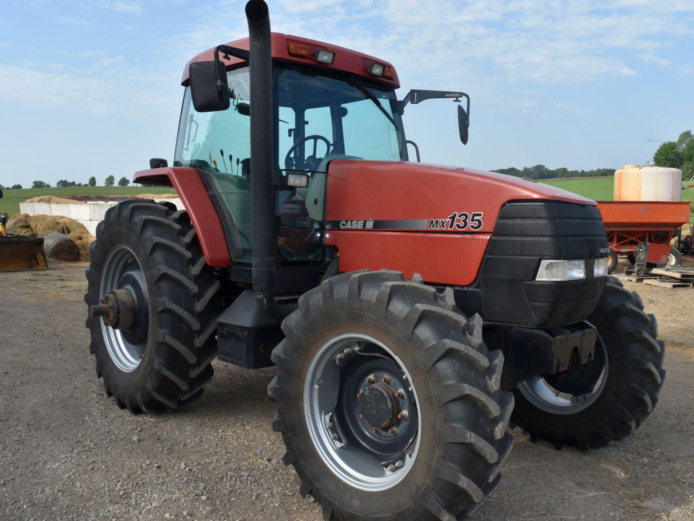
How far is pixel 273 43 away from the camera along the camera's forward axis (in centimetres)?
361

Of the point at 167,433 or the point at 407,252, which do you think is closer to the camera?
the point at 407,252

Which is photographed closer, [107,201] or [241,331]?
[241,331]

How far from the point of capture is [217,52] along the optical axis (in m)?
3.18

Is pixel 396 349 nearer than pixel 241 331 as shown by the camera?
Yes

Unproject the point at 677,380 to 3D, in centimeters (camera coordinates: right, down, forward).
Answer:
(301, 110, 538)

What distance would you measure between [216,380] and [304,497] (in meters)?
2.37

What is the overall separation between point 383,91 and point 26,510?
3282 millimetres

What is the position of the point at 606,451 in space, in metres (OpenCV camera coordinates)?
(1.65, 1.22, 3.76)

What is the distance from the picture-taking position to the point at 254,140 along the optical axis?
3314 millimetres

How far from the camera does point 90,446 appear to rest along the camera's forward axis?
3671 millimetres

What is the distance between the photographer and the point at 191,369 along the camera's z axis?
13.2 ft

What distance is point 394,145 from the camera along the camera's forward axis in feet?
13.9

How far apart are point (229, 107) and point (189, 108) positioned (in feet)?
2.45

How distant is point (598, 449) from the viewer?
12.4 ft

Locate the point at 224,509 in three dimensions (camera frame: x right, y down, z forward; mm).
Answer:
(-605, 1229, 2943)

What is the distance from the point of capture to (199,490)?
3.12 metres

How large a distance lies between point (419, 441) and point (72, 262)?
16.3m

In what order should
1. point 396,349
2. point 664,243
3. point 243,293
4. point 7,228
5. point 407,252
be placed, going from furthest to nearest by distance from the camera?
point 7,228, point 664,243, point 243,293, point 407,252, point 396,349

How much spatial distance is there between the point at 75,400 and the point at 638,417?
399 cm

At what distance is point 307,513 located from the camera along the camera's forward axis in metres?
2.93

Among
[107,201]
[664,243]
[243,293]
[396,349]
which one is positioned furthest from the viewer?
[107,201]

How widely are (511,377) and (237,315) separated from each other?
1711mm
